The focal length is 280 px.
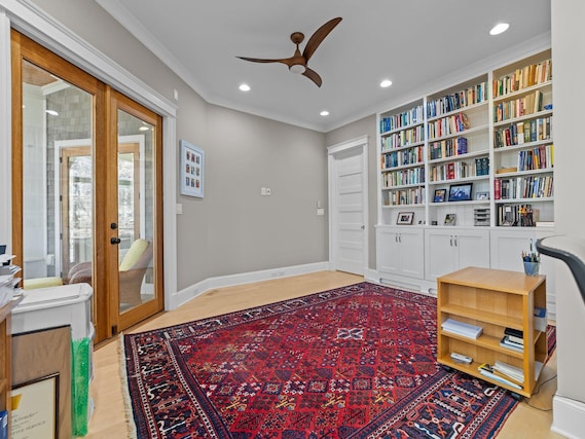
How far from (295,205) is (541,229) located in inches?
131

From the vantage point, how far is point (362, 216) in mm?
4813

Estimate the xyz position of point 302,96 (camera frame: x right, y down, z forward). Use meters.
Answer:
(0.15, -1.79, 4.02)

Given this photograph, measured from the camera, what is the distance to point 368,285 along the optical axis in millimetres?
4056

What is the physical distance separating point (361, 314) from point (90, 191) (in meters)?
2.73

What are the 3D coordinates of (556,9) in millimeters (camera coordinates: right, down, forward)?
(1259, -999, 1312)

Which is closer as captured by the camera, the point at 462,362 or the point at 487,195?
the point at 462,362

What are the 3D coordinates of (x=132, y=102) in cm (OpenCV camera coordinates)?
(-154, -113, 268)

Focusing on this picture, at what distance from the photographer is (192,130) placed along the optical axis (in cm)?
357

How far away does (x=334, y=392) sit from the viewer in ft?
5.34

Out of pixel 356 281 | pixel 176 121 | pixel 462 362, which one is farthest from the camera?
pixel 356 281

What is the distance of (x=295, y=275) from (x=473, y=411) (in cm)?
355

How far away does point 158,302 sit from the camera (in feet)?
9.98

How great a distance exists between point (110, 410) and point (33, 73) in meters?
2.14

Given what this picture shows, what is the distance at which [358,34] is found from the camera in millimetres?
2693

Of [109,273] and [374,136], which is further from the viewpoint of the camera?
[374,136]

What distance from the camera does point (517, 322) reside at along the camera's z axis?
5.12 ft

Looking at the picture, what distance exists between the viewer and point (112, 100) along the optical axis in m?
2.43

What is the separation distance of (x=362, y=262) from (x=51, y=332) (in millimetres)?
4231

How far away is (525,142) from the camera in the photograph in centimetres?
292

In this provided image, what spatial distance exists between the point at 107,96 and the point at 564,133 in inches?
123

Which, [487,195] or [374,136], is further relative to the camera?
[374,136]

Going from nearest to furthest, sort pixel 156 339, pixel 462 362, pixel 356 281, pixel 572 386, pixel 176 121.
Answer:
1. pixel 572 386
2. pixel 462 362
3. pixel 156 339
4. pixel 176 121
5. pixel 356 281
